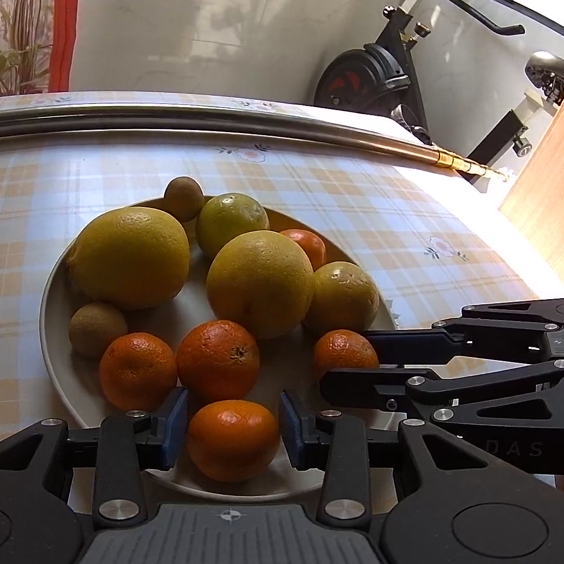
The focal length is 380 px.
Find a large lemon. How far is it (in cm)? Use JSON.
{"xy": [129, 258], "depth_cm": 17.6}
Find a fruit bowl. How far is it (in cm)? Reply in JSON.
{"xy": [285, 356], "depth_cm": 21.3}
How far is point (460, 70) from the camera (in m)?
1.03
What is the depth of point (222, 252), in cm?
19.2
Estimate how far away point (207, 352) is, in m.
0.16
